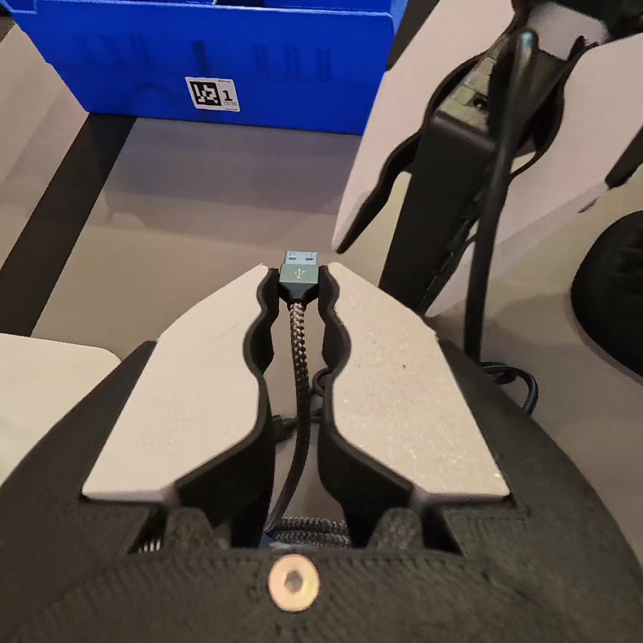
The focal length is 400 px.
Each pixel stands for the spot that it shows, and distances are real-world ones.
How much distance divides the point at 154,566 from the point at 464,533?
4.2 cm

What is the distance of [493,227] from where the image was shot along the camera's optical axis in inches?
4.54

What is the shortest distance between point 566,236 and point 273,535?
28.2 centimetres

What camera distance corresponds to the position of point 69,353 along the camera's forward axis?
25.7 centimetres

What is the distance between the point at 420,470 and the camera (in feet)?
0.22

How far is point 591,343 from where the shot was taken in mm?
270

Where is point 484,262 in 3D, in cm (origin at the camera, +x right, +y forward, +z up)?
(4.8, 12.4, 1.9)

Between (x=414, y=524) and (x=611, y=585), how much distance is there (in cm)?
2.5

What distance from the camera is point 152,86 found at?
31.7 cm

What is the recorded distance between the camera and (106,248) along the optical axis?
29.5cm

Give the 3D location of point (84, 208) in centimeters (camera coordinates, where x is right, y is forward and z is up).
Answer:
(-19.3, 31.0, 9.3)

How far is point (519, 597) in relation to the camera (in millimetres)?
51

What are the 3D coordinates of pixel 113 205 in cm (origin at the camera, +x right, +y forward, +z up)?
(-17.0, 31.1, 9.5)

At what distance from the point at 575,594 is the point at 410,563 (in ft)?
0.07

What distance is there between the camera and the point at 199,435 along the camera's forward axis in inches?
2.80

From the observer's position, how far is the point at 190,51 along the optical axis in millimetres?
283
